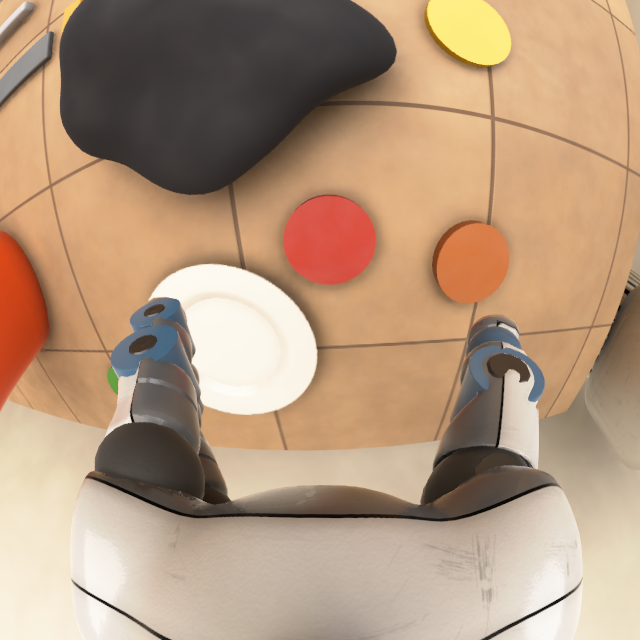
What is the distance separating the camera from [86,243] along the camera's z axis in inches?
10.25

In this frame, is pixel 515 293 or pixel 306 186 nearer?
pixel 306 186

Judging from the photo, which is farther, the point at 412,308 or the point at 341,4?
the point at 412,308

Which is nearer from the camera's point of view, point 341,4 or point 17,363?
point 341,4

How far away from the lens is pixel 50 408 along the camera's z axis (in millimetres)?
464

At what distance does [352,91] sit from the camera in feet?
0.625

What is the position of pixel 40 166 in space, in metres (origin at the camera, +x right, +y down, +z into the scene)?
(-0.369, -0.203, 0.198)

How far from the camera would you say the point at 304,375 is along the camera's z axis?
1.091 feet

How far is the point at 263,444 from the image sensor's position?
0.442 metres

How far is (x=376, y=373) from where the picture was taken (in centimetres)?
35.2

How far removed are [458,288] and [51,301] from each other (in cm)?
57.5

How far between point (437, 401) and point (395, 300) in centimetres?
18.9

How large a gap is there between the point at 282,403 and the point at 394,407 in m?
0.161

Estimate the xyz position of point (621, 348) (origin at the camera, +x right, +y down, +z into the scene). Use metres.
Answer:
(0.590, 0.056, 0.321)

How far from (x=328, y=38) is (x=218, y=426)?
494 mm

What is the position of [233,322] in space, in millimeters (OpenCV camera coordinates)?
(-98, 3, 310)

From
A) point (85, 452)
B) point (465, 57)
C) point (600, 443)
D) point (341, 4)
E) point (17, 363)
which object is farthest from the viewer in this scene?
point (85, 452)

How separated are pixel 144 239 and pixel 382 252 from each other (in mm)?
258

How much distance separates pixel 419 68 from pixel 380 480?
0.741 meters

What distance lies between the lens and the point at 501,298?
292mm

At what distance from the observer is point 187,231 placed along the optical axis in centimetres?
26.0

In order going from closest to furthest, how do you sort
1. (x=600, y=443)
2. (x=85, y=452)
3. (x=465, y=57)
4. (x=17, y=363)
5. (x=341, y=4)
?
(x=341, y=4) → (x=465, y=57) → (x=17, y=363) → (x=600, y=443) → (x=85, y=452)

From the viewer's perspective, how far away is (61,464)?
55.9cm
